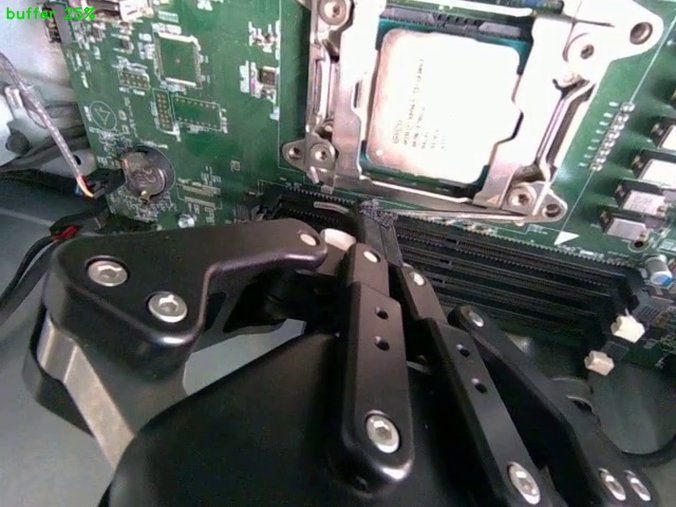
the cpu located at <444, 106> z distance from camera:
13 cm
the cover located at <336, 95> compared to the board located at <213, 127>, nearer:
the cover
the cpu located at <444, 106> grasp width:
4 cm
